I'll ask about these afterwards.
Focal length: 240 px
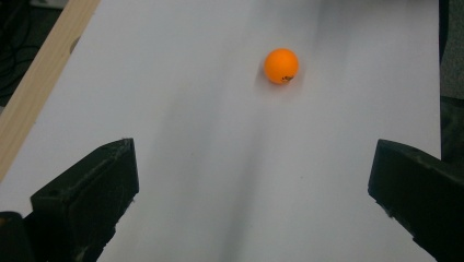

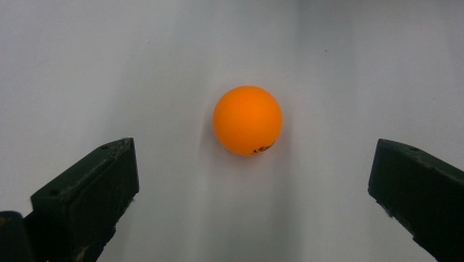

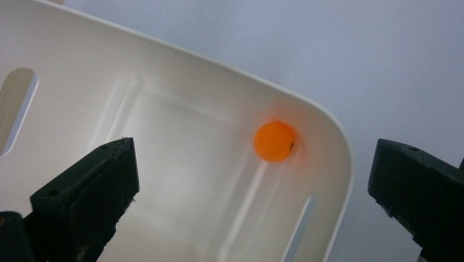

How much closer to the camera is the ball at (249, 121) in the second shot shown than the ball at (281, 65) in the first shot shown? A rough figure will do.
14cm
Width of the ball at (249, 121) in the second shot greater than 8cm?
no
